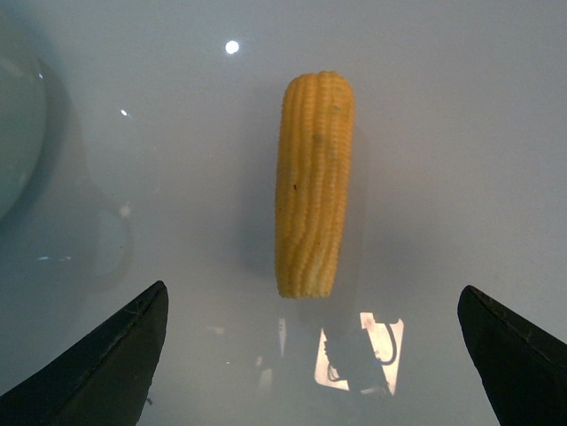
Prompt: At what distance from the camera does the spot at <316, 412> appear? A rough figure will do.
Response: The depth is 250 millimetres.

Prompt: If you stretched a string from the spot at <383, 94> straight to the spot at <423, 81>, how long would it be? A rough figure will do.
Response: Straight line: 33 millimetres.

Prompt: Would the spot at <383, 94> be more than 600 millimetres from the camera in this shot?
Response: nope

